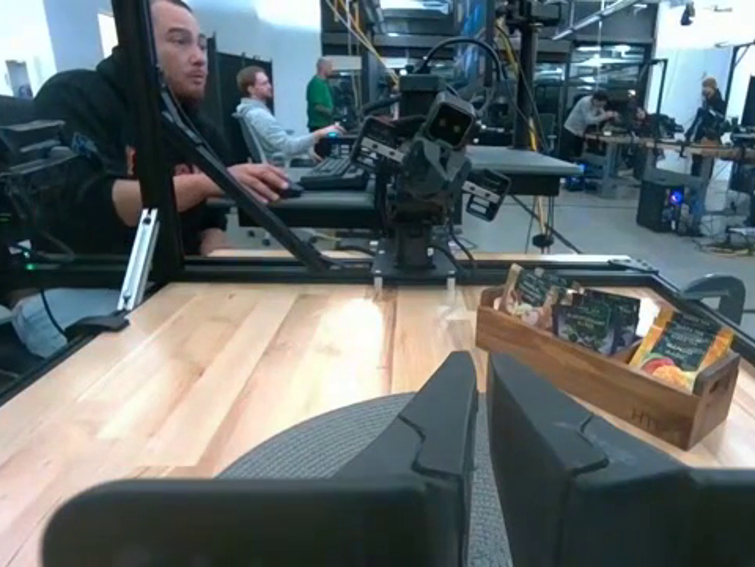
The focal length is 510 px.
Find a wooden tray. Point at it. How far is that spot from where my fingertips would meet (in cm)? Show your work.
Where the fingertips would meet: pixel (484, 374), depth ≈ 10.9 cm
Wooden tray: pixel (678, 415), depth ≈ 40.0 cm
Ahead = object depth − fingertip depth = 40.0 − 10.9 = 29.1 cm
Right of the fingertips ≈ 18.2 cm
Down from the fingertips ≈ 8.3 cm
Distance = √(ahead² + right² + down²) = √(29.1² + 18.2² + 8.3²) = 35.3 cm
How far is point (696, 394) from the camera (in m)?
0.390
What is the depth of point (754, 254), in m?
4.405
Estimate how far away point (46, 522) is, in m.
0.314
